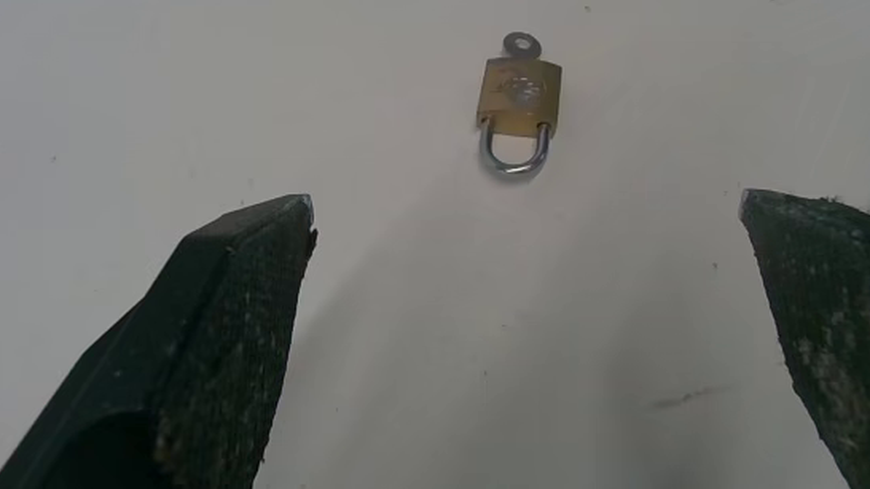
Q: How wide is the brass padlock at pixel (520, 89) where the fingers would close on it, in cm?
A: About 2.2 cm across.
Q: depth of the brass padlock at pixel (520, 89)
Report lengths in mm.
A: I'd say 174 mm.
